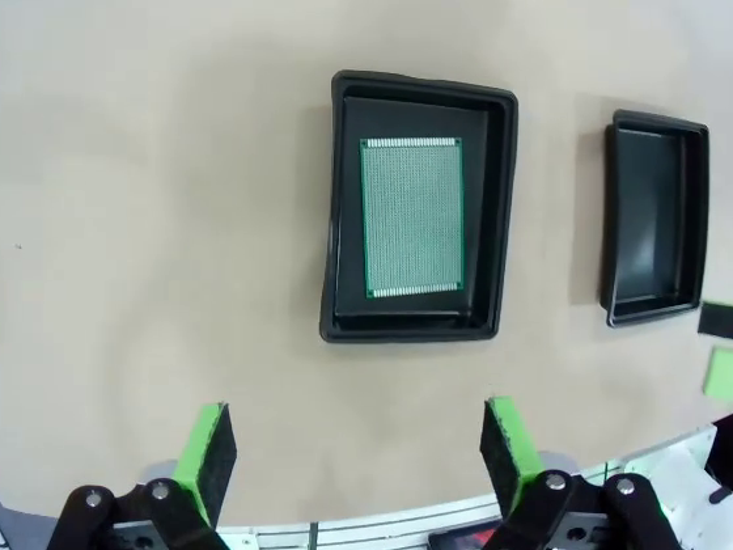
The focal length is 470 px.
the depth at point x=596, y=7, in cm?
Its depth is about 34.6 centimeters.

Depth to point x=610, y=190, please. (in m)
The camera is 0.381 meters from point x=610, y=190.

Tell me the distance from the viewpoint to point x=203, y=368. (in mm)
Its depth is about 354 millimeters.

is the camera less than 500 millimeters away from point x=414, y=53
yes

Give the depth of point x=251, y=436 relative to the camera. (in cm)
37.5 centimeters from the camera.

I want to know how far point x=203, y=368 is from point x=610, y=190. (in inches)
About 15.0 inches.

